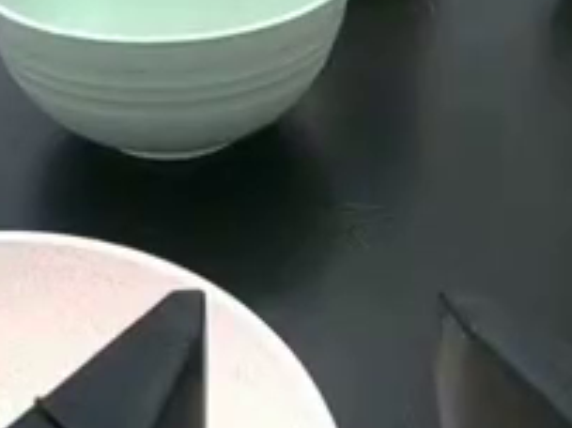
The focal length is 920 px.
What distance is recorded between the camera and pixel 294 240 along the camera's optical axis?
0.34 meters

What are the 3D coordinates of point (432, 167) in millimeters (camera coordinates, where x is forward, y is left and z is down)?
(373, -59, -19)

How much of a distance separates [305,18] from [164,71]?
53 mm

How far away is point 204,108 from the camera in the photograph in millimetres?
322

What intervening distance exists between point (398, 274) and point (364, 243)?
0.02 meters

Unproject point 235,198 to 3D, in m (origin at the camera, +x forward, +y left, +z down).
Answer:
(0.355, 0.020, -0.006)

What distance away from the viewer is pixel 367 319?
0.995ft

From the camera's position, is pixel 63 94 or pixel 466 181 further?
pixel 466 181

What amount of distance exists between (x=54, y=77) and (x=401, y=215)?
138mm

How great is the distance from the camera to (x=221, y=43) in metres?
0.30

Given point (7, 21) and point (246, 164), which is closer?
point (7, 21)

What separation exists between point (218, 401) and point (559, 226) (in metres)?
0.18

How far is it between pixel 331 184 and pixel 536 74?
13.7 centimetres

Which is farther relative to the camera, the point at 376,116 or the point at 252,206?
the point at 376,116

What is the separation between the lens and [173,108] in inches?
12.55

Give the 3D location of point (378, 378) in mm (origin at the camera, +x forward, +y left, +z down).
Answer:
(283, -28, 50)

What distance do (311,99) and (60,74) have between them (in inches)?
5.35

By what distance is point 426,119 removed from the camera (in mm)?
402

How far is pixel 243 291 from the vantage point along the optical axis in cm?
31.3

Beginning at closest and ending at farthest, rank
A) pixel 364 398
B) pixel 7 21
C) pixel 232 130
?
pixel 364 398 → pixel 7 21 → pixel 232 130

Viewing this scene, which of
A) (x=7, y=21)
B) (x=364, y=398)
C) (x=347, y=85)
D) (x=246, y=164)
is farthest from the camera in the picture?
(x=347, y=85)

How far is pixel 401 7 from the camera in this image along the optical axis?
491mm

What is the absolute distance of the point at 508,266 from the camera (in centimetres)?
32.6
